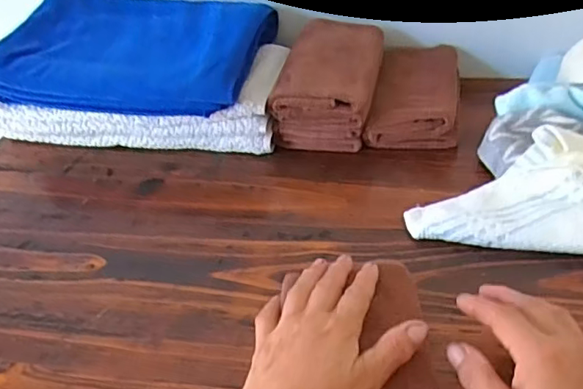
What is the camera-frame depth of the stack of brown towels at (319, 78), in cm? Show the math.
Edges: (325, 19), (325, 151)
True size across the line of sight ≈ 15.2 cm
Apparent size = 151 - 19 = 132 px
Focal length ≈ 560 px
Depth = focal length × true size / apparent size = 560 × 15.2 / 132 = 64.5 cm
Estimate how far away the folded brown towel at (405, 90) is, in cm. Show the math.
Edges: (411, 48), (411, 149)
True size across the line of sight ≈ 11.5 cm
Apparent size = 149 - 48 = 101 px
Depth = focal length × true size / apparent size = 560 × 11.5 / 101 = 63.8 cm
